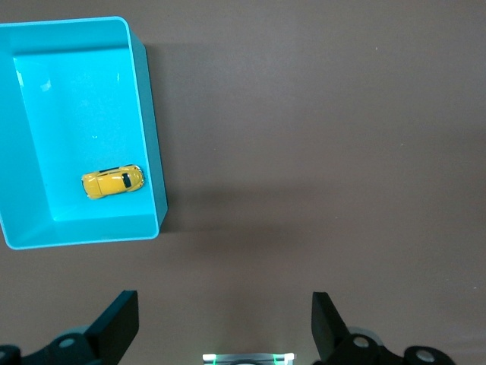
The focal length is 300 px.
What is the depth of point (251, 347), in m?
0.644
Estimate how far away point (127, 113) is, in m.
0.518
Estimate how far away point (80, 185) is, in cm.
54.6
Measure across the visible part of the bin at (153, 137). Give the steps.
Physical size ≈ 32.5 cm
Edges: (71, 20), (85, 244)
Size in pixels = sqrt((85 - 71)^2 + (244 - 20)^2) = 224 px
